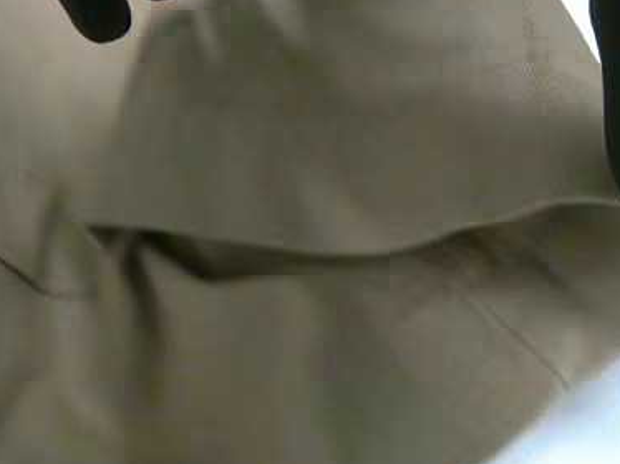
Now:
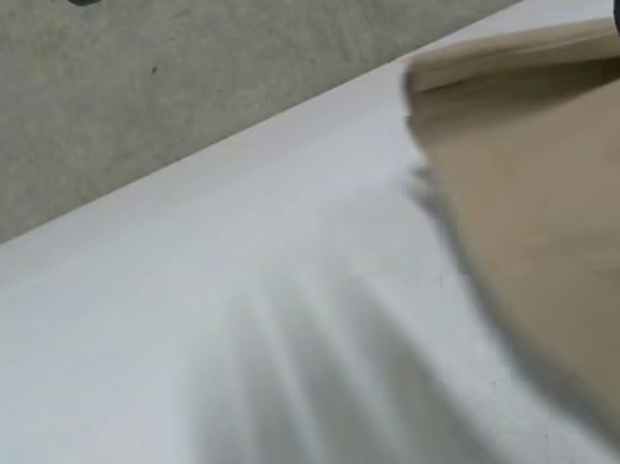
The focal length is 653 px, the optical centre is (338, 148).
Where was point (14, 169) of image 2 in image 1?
out of view
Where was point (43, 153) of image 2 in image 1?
out of view
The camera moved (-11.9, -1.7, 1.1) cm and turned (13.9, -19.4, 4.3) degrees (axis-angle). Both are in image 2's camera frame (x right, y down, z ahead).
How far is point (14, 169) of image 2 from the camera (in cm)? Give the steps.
Same point in image 1: out of view, so can't triangulate
Depth by eye ≈ 73.4 cm
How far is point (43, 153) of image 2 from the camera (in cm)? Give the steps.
Same point in image 1: out of view, so can't triangulate
Depth by eye ≈ 73.9 cm
